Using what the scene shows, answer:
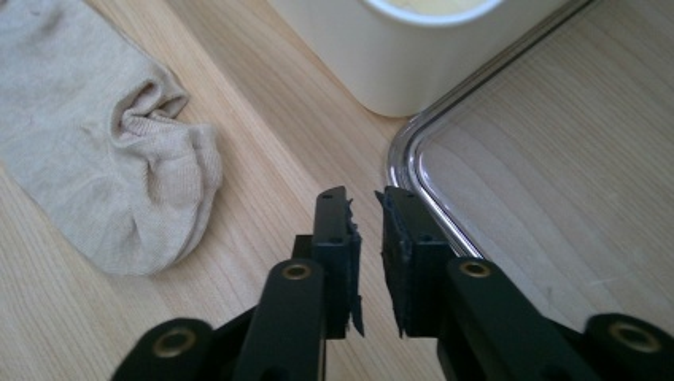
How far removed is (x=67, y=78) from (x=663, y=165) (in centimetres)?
30.9

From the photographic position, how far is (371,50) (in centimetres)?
12.1

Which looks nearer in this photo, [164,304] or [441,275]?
[441,275]

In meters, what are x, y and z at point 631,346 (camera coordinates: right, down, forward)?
(0.044, 0.023, 0.051)

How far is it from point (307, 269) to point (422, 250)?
2.4 cm

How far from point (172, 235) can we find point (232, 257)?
3.1 cm

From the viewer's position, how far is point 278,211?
6.49 inches

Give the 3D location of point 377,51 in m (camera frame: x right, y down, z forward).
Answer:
(0.014, -0.048, 0.118)

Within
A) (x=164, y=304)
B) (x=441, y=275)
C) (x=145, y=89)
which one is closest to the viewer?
(x=441, y=275)

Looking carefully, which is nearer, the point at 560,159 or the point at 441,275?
the point at 441,275

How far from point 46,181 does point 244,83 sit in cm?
10.8

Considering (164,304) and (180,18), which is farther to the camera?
(180,18)

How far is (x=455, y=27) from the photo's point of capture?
9.8cm

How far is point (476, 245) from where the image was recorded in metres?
0.161

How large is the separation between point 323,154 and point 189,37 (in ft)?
0.331

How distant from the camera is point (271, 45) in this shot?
18.7 centimetres

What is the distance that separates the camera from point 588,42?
0.610 ft

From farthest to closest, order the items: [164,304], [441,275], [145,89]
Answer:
[145,89], [164,304], [441,275]

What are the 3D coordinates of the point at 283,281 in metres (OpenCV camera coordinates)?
(-0.010, 0.018, 0.067)

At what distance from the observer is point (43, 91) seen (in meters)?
0.181

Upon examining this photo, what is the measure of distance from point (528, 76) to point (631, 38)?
2.47 inches

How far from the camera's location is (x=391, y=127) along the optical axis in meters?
0.175

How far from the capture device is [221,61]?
185 millimetres
